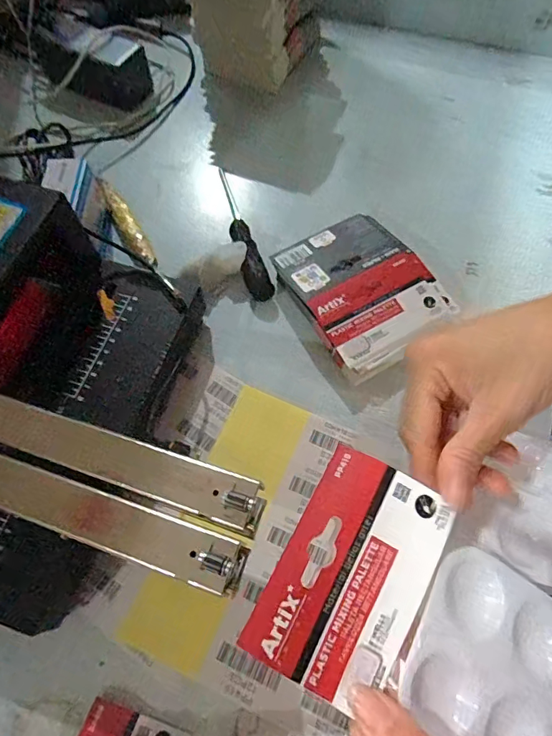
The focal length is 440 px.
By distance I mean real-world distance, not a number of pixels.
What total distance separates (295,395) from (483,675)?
0.219 m

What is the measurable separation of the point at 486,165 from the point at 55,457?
0.497m

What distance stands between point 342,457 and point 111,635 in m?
0.212

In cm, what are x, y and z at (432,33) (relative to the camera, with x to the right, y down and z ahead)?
(19.9, -42.4, 56.2)

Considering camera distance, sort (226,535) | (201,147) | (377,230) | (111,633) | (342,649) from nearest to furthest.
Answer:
(342,649) → (226,535) → (111,633) → (377,230) → (201,147)

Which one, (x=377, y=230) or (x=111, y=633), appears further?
(x=377, y=230)

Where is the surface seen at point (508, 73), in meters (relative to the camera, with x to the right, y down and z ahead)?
(0.281, -0.358, 0.538)

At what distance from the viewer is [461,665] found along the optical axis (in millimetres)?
197

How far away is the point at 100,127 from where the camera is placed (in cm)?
49.5

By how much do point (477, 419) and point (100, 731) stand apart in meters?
0.287

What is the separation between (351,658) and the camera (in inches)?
7.47

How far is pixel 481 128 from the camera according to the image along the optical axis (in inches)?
19.72

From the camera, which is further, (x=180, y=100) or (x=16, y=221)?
(x=180, y=100)

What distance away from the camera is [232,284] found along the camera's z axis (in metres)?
0.398

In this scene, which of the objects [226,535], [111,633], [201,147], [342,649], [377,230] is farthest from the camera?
[201,147]

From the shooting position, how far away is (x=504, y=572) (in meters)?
0.217

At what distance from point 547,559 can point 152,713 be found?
0.844 feet

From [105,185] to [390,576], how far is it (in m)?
0.438

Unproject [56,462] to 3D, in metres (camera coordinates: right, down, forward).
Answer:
(-0.119, 0.051, 0.240)

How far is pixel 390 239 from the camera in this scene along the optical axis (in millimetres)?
396

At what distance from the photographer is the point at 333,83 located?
530 mm

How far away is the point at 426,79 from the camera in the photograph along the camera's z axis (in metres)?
0.536

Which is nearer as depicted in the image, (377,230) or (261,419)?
(261,419)
